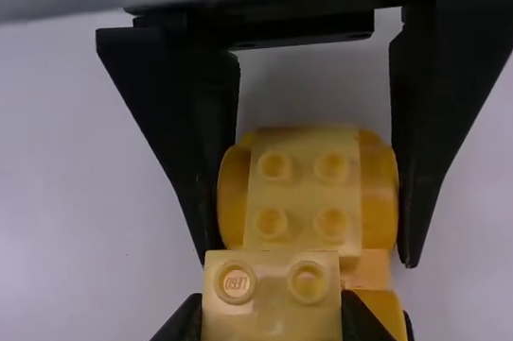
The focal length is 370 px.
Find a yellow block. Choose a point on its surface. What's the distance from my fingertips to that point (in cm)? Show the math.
Where the fingertips would meet: pixel (273, 314), depth ≈ 9.5 cm
Yellow block: pixel (271, 339), depth ≈ 8.0 cm
Ahead = object depth − fingertip depth = 8.0 − 9.5 = -1.5 cm
Right of the fingertips ≈ -0.1 cm
Down from the fingertips ≈ 0.0 cm
Total distance = √(ahead² + right² + down²) = √((-1.5)² + (-0.1)² + 0.0²) = 1.5 cm
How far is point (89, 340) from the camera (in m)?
0.130
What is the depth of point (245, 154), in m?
0.111
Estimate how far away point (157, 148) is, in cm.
10.0
